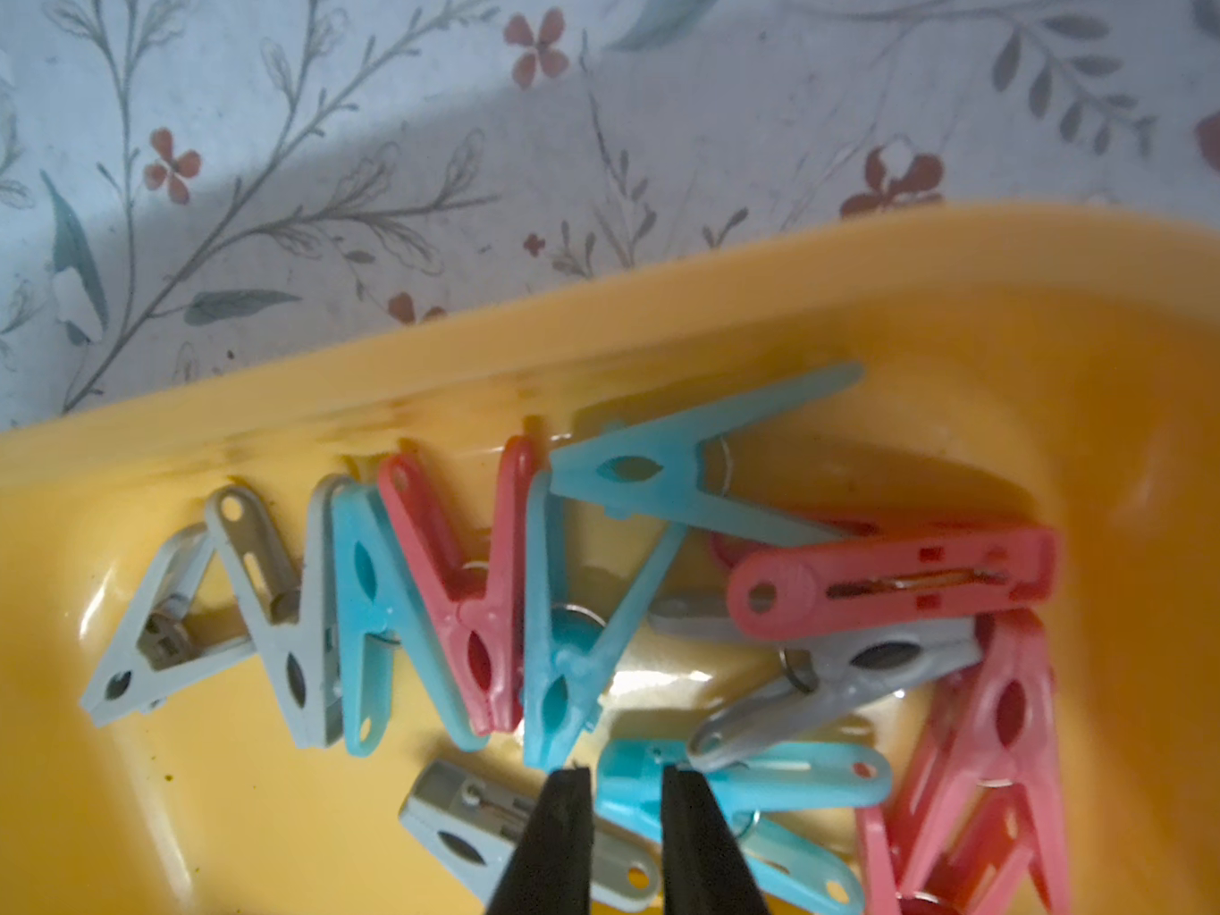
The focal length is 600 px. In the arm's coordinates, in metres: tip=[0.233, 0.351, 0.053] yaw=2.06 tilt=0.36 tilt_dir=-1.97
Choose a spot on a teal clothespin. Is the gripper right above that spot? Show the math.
Teal clothespin: pixel (777, 773)
Spot straight below the gripper: (665, 690)
Error right in the picture ~ 0.023 m
Error up in the picture ~ -0.009 m
Picture right, in the arm's axes = (cos(yaw), sin(yaw)) = (cos(2.06), sin(2.06)) = (-0.470, 0.883)
Picture up, in the arm's axes = (-sin(yaw), cos(yaw)) = (-0.883, -0.470)
Move = error right * picture right + error up * picture up = 0.023 * (-0.470, 0.883) + (-0.009) * (-0.883, -0.470) = (-0.003, 0.025) m
Goal = tip + move = (0.233, 0.351) + (-0.003, 0.025) = (0.230, 0.376) m
Length of the move = sqrt((-0.003)**2 + 0.025**2) = 0.025 m
Lined up (within 0.02 m)? 0.025 >= 0.02, so no
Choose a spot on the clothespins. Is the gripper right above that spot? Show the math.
Clothespins: pixel (571, 648)
Spot straight below the gripper: (665, 690)
Error right in the picture ~ -0.017 m
Error up in the picture ~ 0.013 m
Picture right, in the arm's axes = (cos(yaw), sin(yaw)) = (cos(2.06), sin(2.06)) = (-0.470, 0.883)
Picture up, in the arm's axes = (-sin(yaw), cos(yaw)) = (-0.883, -0.470)
Move = error right * picture right + error up * picture up = -0.017 * (-0.470, 0.883) + 0.013 * (-0.883, -0.470) = (-0.003, -0.021) m
Goal = tip + move = (0.233, 0.351) + (-0.003, -0.021) = (0.230, 0.330) m
Length of the move = sqrt((-0.003)**2 + (-0.021)**2) = 0.021 m
Lined up (within 0.02 m)? 0.021 >= 0.02, so no
